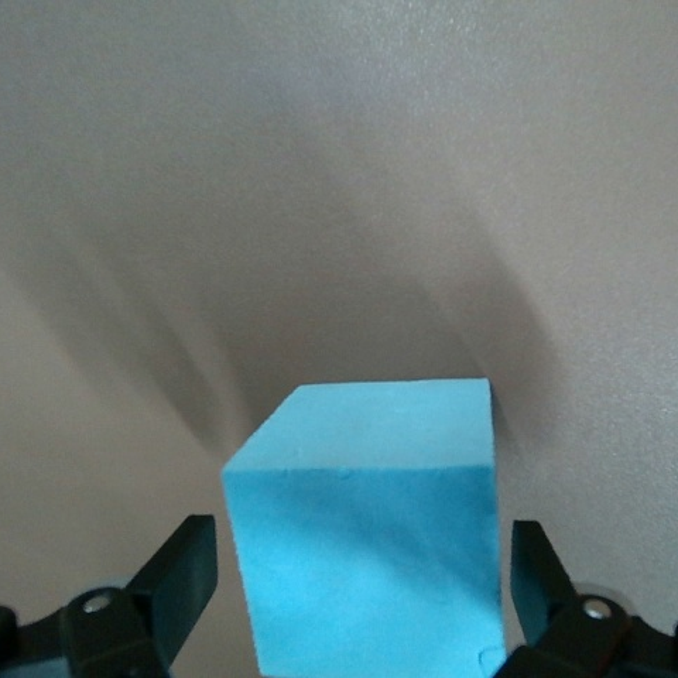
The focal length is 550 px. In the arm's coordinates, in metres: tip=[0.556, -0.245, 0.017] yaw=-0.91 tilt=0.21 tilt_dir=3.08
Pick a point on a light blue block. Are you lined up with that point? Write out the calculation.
Light blue block: pixel (360, 490)
Spot straight below the gripper: (364, 552)
Offset right in the image ≈ 0.008 m
Offset up in the image ≈ 0.041 m
Image right, in the arm's axes = (cos(yaw), sin(yaw)) = (cos(-0.91), sin(-0.91)) = (0.614, -0.790)
Image up, in the arm's axes = (-sin(yaw), cos(yaw)) = (0.790, 0.614)
Move = offset right × image right + offset up × image up = 0.008 × (0.614, -0.790) + 0.041 × (0.790, 0.614) = (0.037, 0.019) m
Target = tip + move = (0.556, -0.245) + (0.037, 0.019) = (0.593, -0.226) m
Distance to move = √(0.037² + 0.019²) = 0.042 m
Lined up (within 0.02 m)? 0.042 ≥ 0.02, so no
